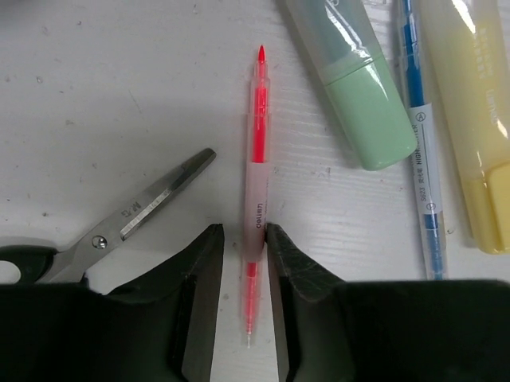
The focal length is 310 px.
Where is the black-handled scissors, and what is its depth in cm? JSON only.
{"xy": [41, 264], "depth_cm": 15.3}
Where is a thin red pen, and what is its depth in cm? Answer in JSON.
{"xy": [257, 167], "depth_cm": 13.5}
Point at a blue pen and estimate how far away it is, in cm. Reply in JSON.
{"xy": [425, 166], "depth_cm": 13.2}
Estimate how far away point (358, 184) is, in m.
0.142
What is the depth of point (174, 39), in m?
0.124
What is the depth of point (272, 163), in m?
0.139
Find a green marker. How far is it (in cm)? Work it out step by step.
Pixel: (335, 29)
Edges: (325, 88), (386, 61)
Size in the image = √((386 − 325)² + (88 − 61)²) = 67 px
True size ≈ 2.3 cm
Depth = focal length × true size ÷ size in the image = 310 × 2.3 ÷ 67 = 10.6 cm
